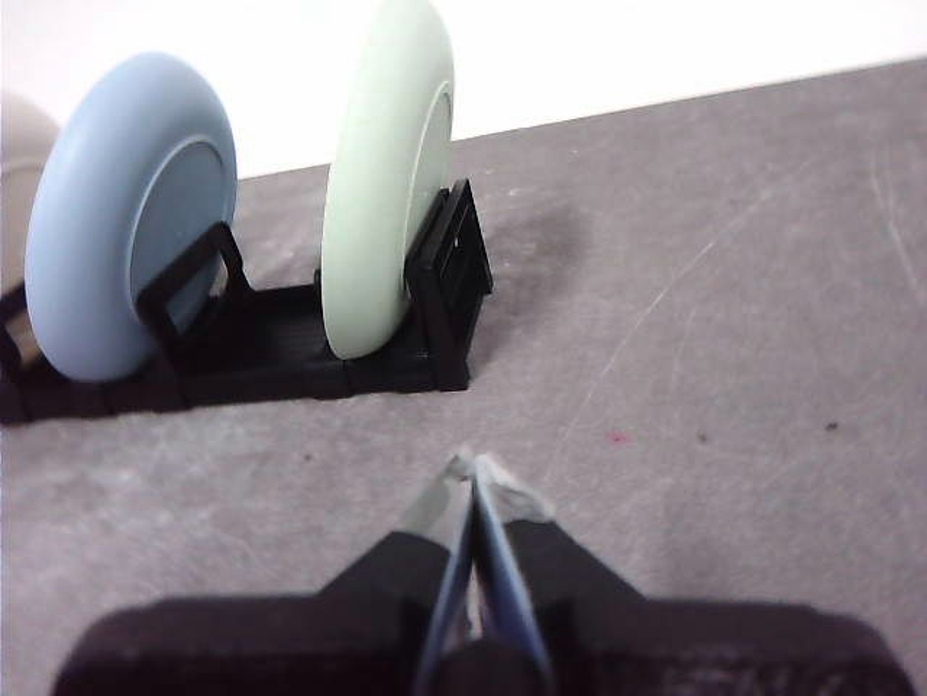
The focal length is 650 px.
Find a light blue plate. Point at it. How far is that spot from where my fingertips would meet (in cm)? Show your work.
Where the fingertips would meet: at (474, 472), depth: about 13.4 cm
Light blue plate: at (129, 219), depth: about 33.6 cm
Forward = object depth - fingertip depth = 33.6 - 13.4 = 20.2 cm
Right of the fingertips: about -17.7 cm
Down from the fingertips: about -9.1 cm
Distance = sqrt(forward^2 + right^2 + down^2) = sqrt(20.2^2 + (-17.7)^2 + (-9.1)^2) = 28.4 cm
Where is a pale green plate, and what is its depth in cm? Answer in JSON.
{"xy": [384, 173], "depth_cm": 28.5}
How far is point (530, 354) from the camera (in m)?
0.377
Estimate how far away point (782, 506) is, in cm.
25.5
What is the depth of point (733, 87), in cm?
69.4
